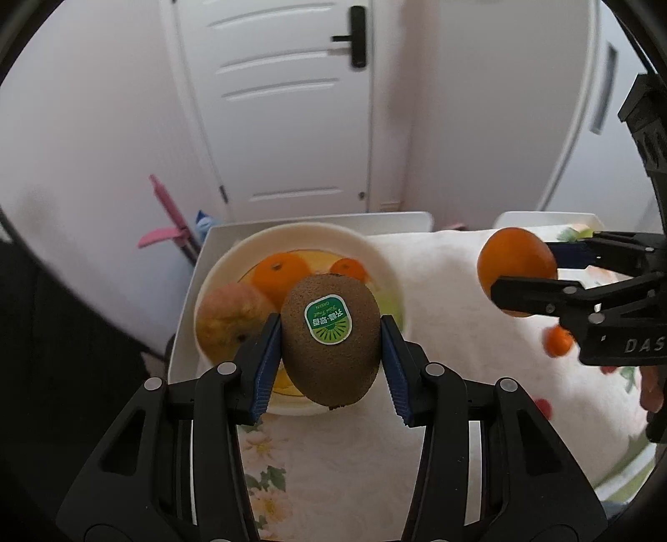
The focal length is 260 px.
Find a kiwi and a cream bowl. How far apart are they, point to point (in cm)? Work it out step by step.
Kiwi: at (330, 338), depth ≈ 9.5 cm
Cream bowl: at (377, 254), depth ≈ 25.3 cm
Gap in the image plane ≈ 5.6 cm
Depth gap = 25.3 - 9.5 = 15.8 cm
Distance = √(gap in the image plane² + depth gap²) = √(5.6² + 15.8²) = 16.8 cm
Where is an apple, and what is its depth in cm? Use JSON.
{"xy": [227, 313], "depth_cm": 16.2}
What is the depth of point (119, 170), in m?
0.52
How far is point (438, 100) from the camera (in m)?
0.71
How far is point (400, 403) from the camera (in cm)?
7.2
